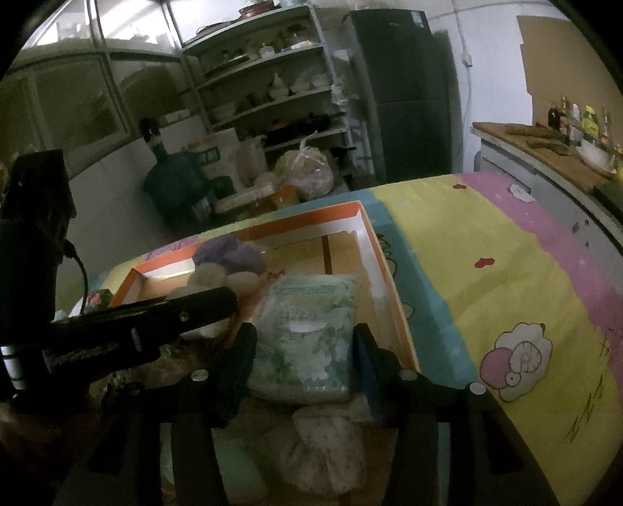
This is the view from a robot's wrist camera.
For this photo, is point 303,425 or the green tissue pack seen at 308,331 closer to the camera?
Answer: Of the two, point 303,425 and the green tissue pack seen at 308,331, the one nearest the camera is point 303,425.
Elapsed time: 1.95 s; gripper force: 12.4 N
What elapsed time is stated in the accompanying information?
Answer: The stated elapsed time is 1.95 s.
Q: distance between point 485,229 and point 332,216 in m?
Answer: The segment joining point 485,229 and point 332,216 has a length of 0.153 m.
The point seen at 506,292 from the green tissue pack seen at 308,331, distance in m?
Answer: The green tissue pack seen at 308,331 lies at a distance from the point seen at 506,292 of about 0.148 m.
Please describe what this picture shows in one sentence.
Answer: A black gripper is positioned over an orange-rimmed box holding a green packet and other items, on a colourful cartoon-patterned tablecloth in a kitchen.
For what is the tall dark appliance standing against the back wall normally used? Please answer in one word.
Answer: Refrigeration
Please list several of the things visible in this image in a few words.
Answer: Gripper, box, green packet, tablecloth, shelves, refrigerator, bottles
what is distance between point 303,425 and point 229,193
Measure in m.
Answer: A string stretched from point 303,425 to point 229,193 would measure 1.167 m.
